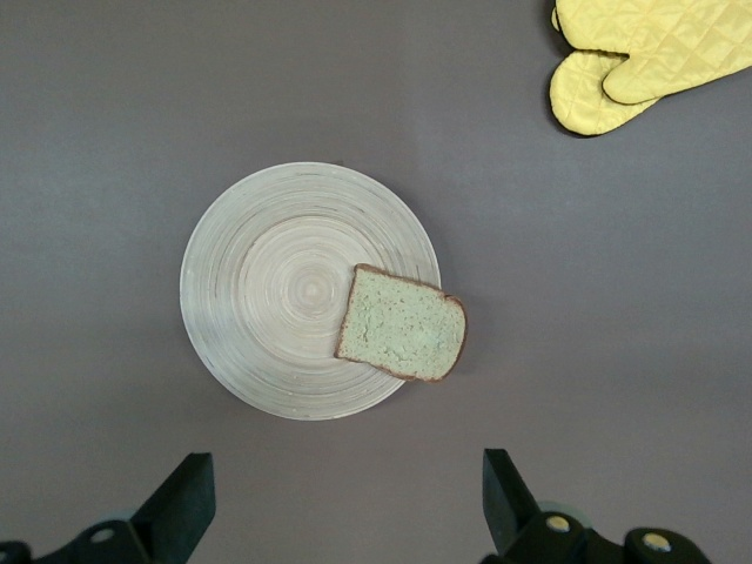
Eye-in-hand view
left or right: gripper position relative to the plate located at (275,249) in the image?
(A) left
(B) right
B
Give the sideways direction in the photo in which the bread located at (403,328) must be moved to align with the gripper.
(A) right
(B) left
B
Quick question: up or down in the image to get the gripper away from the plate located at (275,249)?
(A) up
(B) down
B
